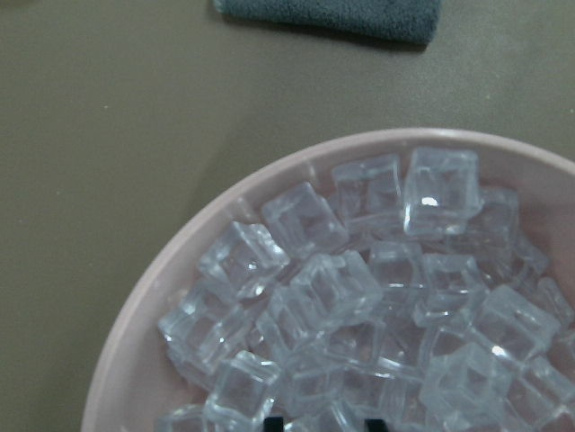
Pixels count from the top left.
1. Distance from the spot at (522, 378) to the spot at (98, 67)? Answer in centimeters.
25.5 cm
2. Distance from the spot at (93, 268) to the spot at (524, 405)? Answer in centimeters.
20.8 cm
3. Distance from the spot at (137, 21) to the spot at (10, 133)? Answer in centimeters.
9.4 cm
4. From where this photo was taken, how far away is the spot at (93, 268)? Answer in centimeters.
22.1 cm
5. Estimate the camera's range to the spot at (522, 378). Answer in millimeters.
159 mm
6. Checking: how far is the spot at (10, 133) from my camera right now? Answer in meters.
0.228 m
